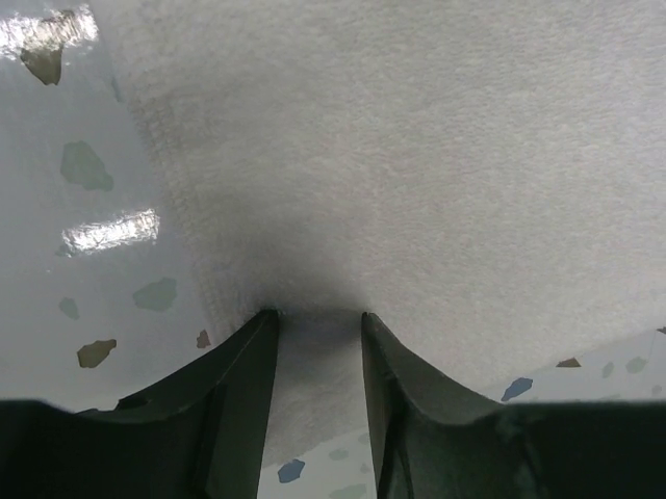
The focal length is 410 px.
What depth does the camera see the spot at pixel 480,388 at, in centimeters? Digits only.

20.0

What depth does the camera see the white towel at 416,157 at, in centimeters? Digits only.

14.1

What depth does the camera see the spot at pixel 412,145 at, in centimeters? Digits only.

13.9

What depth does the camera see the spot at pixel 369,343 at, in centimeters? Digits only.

11.6

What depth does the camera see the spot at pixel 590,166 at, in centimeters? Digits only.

16.2

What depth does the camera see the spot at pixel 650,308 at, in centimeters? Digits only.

21.0

